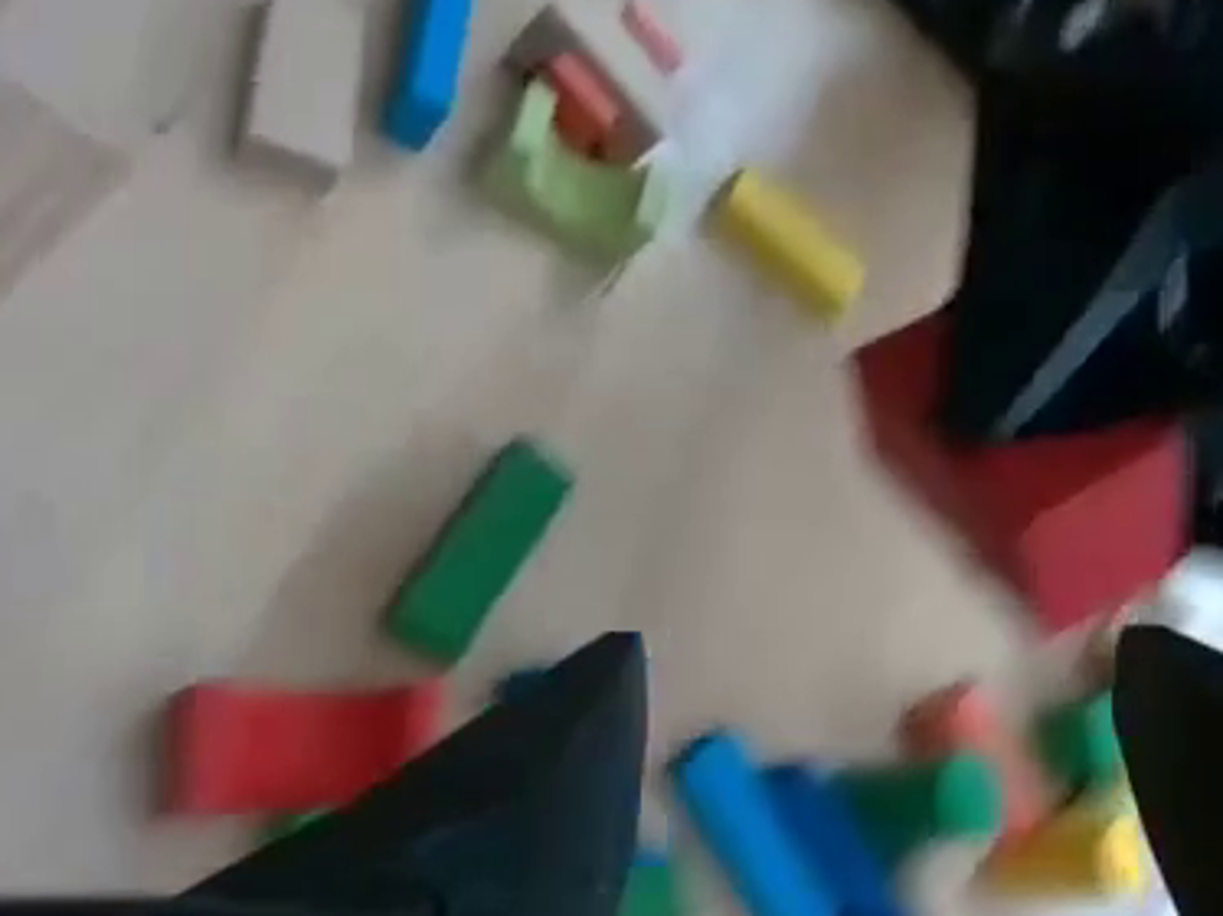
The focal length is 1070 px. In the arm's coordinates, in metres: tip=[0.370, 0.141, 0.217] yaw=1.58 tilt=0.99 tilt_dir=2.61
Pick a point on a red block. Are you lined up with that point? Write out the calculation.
Red block: at (1067, 502)
Where the gripper would land, going straight down: (261, 880)
Gap right in the image ≈ 0.051 m
Gap up in the image ≈ 0.041 m
Image right, in the arm's axes = (cos(yaw), sin(yaw)) = (cos(1.58), sin(1.58)) = (-0.009, 1.000)
Image up, in the arm's axes = (-sin(yaw), cos(yaw)) = (-1.000, -0.009)
Move = gap right × image right + gap up × image up = 0.051 × (-0.009, 1.000) + 0.041 × (-1.000, -0.009) = (-0.041, 0.051) m
Goal = tip + move = (0.370, 0.141) + (-0.041, 0.051) = (0.329, 0.192) m
Distance to move = √((-0.041)² + 0.051²) = 0.065 m
Lined up (within 0.02 m)? 0.065 ≥ 0.02, so no
